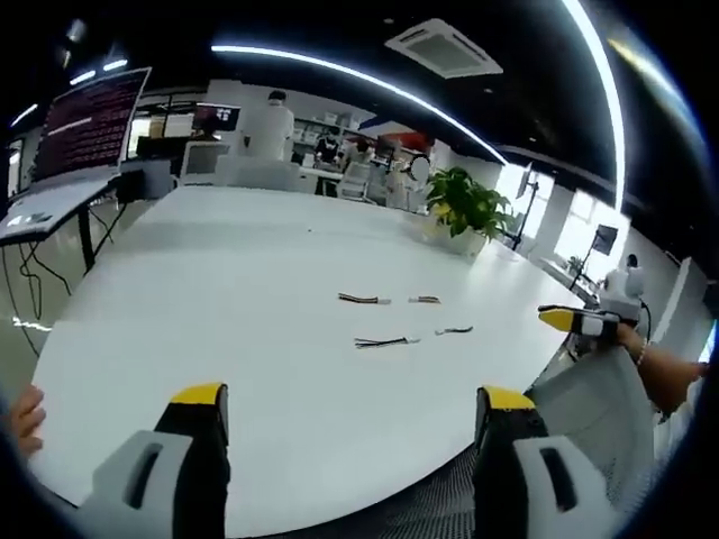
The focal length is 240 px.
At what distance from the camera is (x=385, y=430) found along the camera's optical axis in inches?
7.55

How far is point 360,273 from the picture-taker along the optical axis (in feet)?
1.587

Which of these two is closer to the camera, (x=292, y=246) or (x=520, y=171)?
(x=292, y=246)

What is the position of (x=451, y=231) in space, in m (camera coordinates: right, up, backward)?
(0.345, 0.172, -0.816)

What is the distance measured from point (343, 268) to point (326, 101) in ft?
21.210

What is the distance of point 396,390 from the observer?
0.793ft

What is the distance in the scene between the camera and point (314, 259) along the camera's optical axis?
1.574 feet

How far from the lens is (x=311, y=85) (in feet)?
13.457

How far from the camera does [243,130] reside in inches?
84.08

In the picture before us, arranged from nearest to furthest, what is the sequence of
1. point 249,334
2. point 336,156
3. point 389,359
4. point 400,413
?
point 400,413 → point 249,334 → point 389,359 → point 336,156

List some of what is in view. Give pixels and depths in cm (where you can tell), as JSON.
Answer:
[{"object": "white table", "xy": [225, 303], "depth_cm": 28.5}, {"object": "cable", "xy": [363, 299]}]

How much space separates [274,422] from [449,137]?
6.965 m

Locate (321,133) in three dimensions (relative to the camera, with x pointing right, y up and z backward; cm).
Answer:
(-91.2, 371.1, -519.0)

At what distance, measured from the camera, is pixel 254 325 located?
0.271m

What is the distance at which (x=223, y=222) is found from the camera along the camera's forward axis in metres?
0.535

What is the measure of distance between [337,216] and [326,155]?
13.571 ft

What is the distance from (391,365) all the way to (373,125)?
667.2cm

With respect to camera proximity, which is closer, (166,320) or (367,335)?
(166,320)
